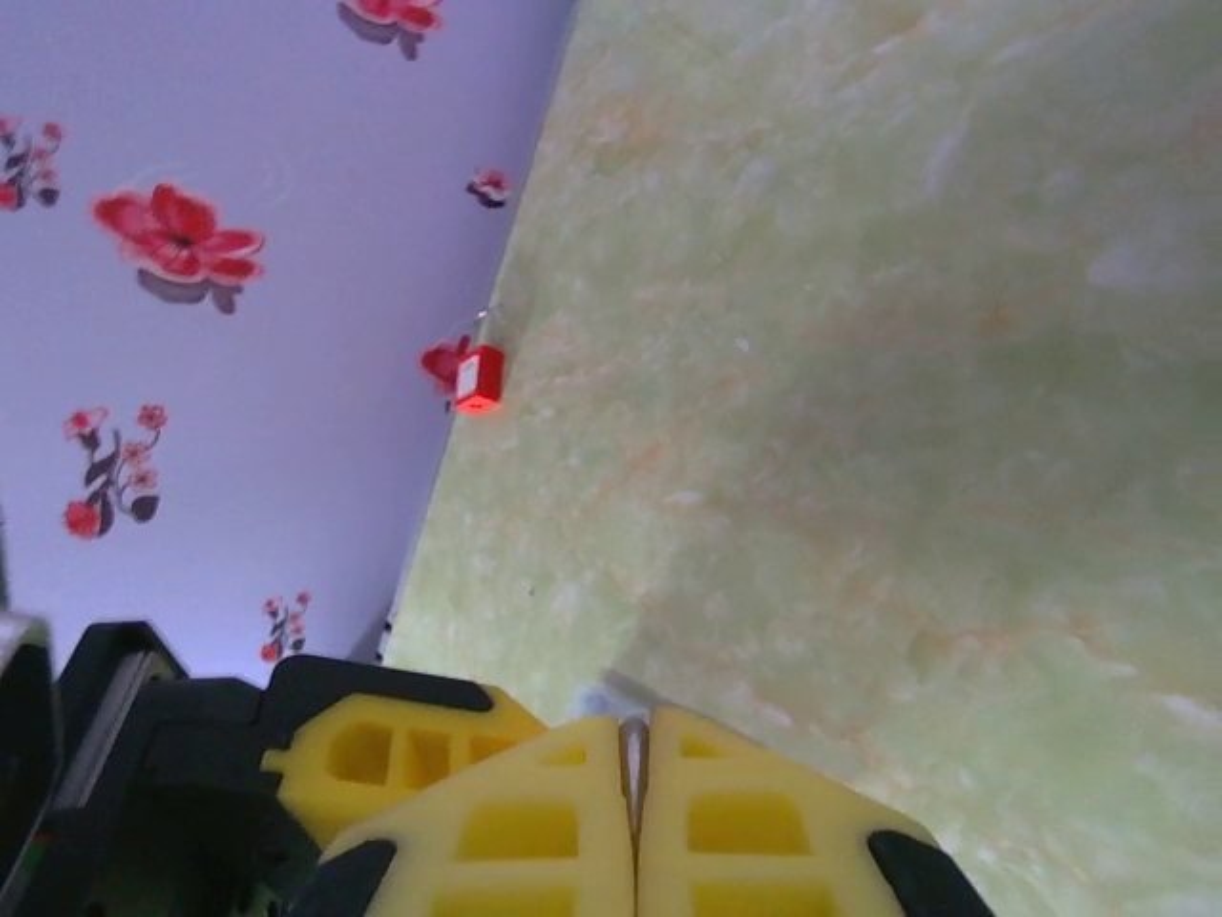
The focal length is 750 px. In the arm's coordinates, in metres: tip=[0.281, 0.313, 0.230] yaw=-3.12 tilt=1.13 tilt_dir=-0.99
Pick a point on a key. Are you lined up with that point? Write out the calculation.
Key: at (625, 738)
Going straight down, the gripper lands at: (1174, 774)
Gap right in the image ≈ 0.008 m (measured in the arm's xy plane; from this camera angle, the point appears left of the landing spot)
Gap up in the image ≈ 0.001 m
Image right, in the arm's axes = (cos(yaw), sin(yaw)) = (cos(-3.12), sin(-3.12)) = (-1.000, -0.022)
Image up, in the arm's axes = (-sin(yaw), cos(yaw)) = (0.022, -1.000)
Move = gap right * image right + gap up * image up = 0.008 * (-1.000, -0.022) + 0.001 * (0.022, -1.000) = (-0.008, -0.001) m
New position = tip + move = (0.281, 0.313) + (-0.008, -0.001) = (0.273, 0.312) m
Length of the move = sqrt((-0.008)^2 + (-0.001)^2) = 0.008 m
Lined up (within 0.02 m)? 0.008 < 0.02, so yes
